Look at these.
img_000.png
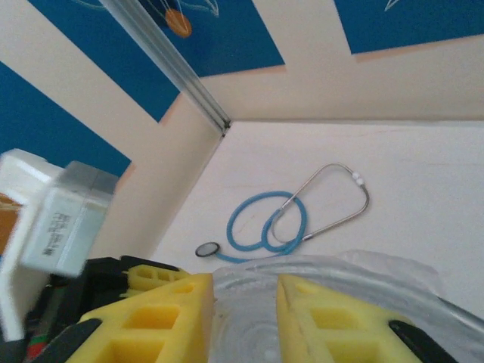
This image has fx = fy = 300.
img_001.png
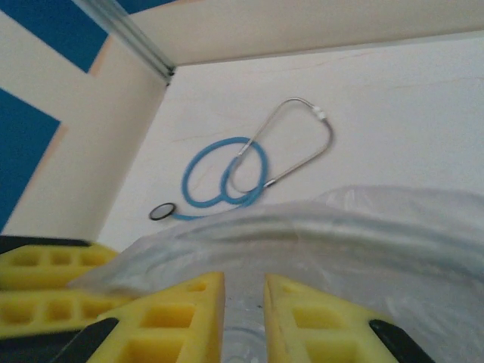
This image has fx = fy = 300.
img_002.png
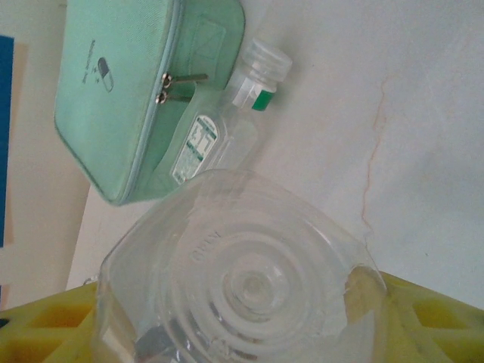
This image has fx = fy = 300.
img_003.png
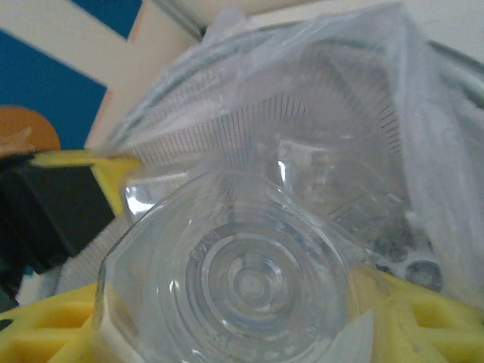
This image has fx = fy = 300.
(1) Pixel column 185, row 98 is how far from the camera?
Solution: roughly 6.4 in
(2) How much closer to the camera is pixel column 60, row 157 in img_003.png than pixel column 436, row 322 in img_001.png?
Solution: 3.5 in
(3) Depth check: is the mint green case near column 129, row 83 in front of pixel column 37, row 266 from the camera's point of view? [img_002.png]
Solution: yep
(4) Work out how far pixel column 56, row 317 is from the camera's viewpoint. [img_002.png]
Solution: roughly 2.6 in
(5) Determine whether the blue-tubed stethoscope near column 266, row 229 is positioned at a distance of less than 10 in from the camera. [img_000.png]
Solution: nope
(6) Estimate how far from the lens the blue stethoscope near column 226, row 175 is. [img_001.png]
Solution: roughly 18.3 in
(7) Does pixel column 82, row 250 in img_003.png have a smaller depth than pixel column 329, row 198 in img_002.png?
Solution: yep
